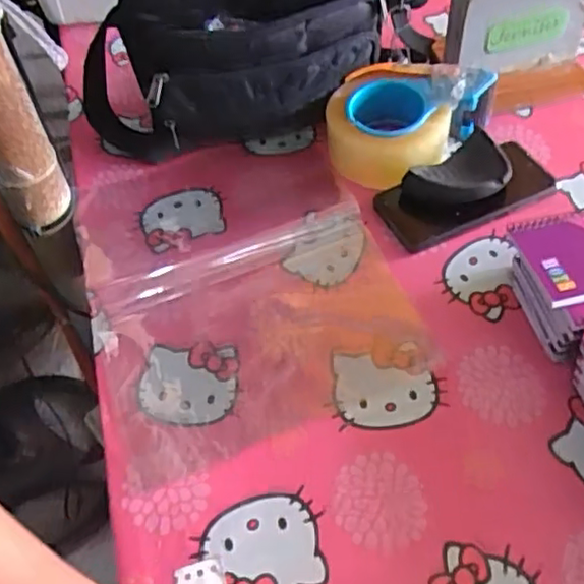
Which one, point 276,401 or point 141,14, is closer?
point 276,401

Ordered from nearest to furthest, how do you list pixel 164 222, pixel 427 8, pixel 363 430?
pixel 363 430 → pixel 164 222 → pixel 427 8

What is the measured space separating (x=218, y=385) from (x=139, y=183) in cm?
25.2

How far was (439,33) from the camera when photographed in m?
0.798

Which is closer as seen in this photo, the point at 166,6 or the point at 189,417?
the point at 189,417

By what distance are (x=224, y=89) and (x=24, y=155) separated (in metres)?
0.192

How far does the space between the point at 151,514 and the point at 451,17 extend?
0.555 meters

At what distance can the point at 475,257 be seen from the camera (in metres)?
0.586

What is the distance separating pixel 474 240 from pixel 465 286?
53 mm

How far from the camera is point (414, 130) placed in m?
0.615

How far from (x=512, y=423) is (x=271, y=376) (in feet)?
0.610

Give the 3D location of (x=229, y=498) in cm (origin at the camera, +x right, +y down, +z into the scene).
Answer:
(-4.4, 14.5, 48.1)

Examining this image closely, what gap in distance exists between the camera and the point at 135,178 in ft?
2.227

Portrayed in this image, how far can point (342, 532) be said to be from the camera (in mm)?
461

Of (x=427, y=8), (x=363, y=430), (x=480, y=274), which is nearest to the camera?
(x=363, y=430)

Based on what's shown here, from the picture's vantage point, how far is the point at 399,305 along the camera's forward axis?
1.844 feet

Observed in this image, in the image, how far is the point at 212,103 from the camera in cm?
65.3

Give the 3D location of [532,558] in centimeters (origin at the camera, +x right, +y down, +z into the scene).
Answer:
(15.5, 17.1, 43.9)

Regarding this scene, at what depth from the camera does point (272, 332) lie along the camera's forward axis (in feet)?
1.819

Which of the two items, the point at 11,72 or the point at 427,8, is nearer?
the point at 11,72

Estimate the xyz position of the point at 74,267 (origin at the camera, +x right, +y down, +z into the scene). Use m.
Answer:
(-0.217, -0.026, 0.666)

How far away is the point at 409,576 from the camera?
1.448 feet

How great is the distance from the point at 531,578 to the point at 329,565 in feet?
0.424
